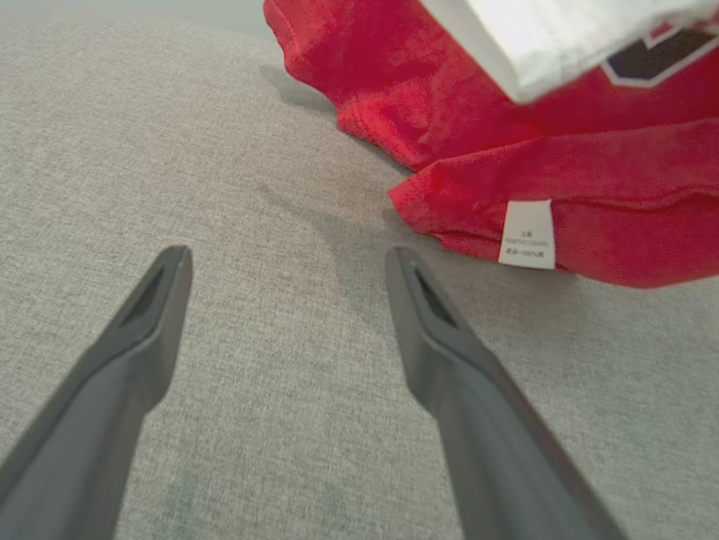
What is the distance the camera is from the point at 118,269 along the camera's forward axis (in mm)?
188

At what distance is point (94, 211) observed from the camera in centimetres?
20.5

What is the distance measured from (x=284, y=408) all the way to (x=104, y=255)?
3.91 inches

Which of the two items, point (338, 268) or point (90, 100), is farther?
point (90, 100)

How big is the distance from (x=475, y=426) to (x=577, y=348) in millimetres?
176

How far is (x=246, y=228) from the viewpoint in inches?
8.78

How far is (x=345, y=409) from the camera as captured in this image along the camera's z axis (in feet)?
0.59

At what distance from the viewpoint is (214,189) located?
0.24 m

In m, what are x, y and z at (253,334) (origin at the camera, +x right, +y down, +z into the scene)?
(-0.041, 0.025, 0.189)

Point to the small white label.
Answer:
(527, 232)

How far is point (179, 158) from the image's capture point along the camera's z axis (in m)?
0.24

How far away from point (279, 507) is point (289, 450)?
0.059 feet

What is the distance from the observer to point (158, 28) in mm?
364

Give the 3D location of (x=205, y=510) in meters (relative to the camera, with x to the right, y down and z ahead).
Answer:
(-0.047, 0.075, 0.148)

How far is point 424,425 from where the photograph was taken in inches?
7.34

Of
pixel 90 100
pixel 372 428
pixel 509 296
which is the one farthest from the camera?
pixel 90 100

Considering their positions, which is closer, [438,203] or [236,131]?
[438,203]

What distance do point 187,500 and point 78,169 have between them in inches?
6.57
